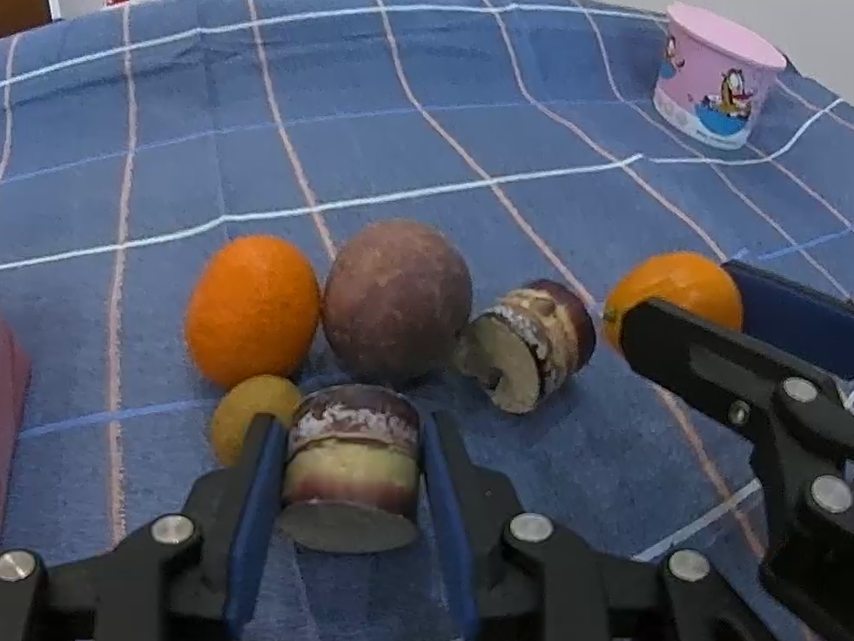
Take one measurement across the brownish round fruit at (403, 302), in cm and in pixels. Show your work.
Physical size ≈ 4.1 cm
Edges: (323, 302), (471, 302)
Apparent size = 471 − 323 = 148 px
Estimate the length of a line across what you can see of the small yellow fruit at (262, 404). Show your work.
Physical size ≈ 2.7 cm
Edges: (210, 441), (293, 384)
Apparent size = √((293 − 210)² + (441 − 384)²) = 101 px
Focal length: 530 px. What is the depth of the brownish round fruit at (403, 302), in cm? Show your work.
Distance from the camera = focal length × physical size / apparent size = 530 × 4.1 / 148 = 14.7 cm
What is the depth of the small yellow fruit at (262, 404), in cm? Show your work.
Distance from the camera = focal length × physical size / apparent size = 530 × 2.7 / 101 = 14.2 cm
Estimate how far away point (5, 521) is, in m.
0.125
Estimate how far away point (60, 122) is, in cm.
29.0
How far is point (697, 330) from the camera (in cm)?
9.3
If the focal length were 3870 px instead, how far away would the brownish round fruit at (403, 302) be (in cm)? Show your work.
Distance from the camera = focal length × physical size / apparent size = 3870 × 4.1 / 148 = 107.2 cm
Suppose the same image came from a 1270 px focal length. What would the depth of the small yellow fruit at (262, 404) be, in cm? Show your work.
Distance from the camera = focal length × physical size / apparent size = 1270 × 2.7 / 101 = 34.0 cm
